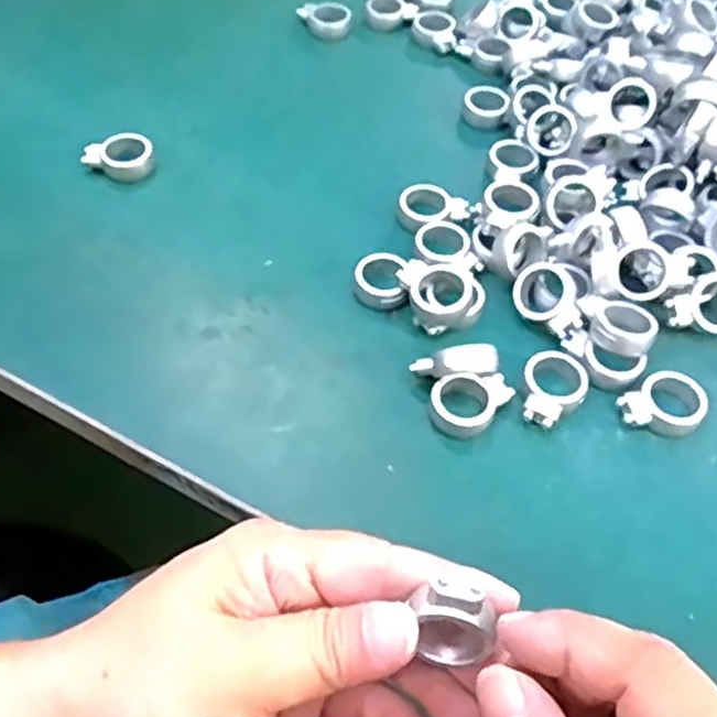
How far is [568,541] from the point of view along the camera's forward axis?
285mm

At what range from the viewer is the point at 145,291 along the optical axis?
346 millimetres

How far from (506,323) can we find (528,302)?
0.046ft

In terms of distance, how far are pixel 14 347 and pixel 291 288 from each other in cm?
12.0

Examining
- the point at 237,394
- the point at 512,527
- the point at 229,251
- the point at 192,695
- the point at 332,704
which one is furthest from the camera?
the point at 229,251

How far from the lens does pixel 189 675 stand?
0.20 metres

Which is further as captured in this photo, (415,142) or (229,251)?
(415,142)

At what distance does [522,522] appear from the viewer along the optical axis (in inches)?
11.39

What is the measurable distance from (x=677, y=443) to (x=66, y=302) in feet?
0.86

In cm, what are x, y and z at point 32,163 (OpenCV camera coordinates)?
(-16.3, -9.7, 39.0)

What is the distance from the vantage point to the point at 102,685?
0.660 feet

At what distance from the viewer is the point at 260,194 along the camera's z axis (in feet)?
1.30

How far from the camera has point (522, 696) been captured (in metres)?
0.19

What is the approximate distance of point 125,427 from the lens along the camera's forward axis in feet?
1.03

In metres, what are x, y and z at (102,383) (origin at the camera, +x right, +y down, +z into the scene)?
(-0.105, 0.010, 0.320)

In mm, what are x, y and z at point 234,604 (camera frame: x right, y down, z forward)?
(-34, 67, 212)

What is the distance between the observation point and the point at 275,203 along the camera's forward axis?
0.39 metres

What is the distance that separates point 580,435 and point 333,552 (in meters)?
0.13

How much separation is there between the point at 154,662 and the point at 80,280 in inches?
7.79

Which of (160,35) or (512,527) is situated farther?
(160,35)

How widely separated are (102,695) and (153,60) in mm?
380

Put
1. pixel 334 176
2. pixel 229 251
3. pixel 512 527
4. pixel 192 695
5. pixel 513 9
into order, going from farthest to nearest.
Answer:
pixel 513 9
pixel 334 176
pixel 229 251
pixel 512 527
pixel 192 695

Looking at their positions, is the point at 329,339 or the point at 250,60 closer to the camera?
the point at 329,339
